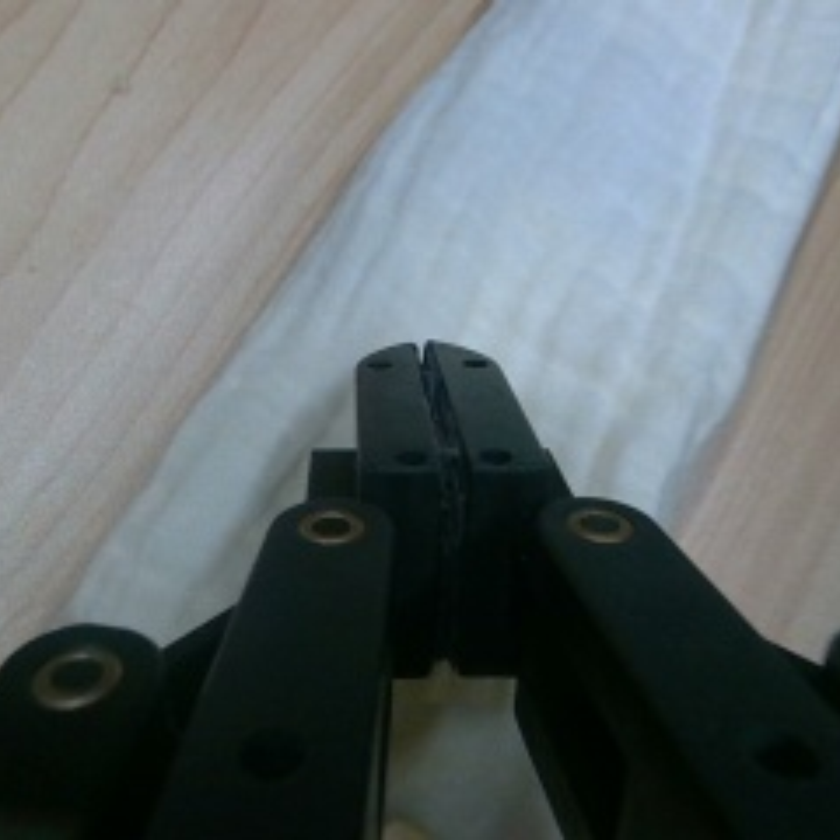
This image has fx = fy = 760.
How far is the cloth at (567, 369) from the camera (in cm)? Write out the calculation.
Physical size ≈ 7.7 cm
Endpoints: (338, 211), (695, 457)
Size in the image = √((695 - 338)² + (457 - 211)²) = 434 px
Depth = focal length · physical size / size in the image = 760 · 7.7 / 434 = 13.5 cm
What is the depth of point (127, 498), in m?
0.119
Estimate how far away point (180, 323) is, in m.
0.129
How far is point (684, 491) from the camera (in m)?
0.129
